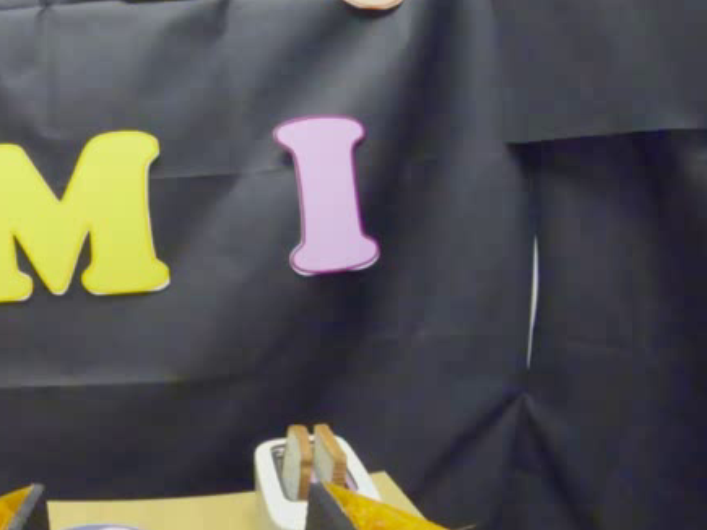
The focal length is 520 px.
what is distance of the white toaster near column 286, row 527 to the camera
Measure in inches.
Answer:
17.9 in
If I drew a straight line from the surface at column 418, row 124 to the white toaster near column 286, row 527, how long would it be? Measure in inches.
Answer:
30.0 in
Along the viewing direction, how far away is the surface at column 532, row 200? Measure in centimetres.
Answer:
94.5 cm
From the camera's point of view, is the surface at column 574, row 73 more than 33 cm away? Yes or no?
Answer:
yes
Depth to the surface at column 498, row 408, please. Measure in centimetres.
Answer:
96.3 cm
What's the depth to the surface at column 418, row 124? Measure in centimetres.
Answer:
91.9 cm
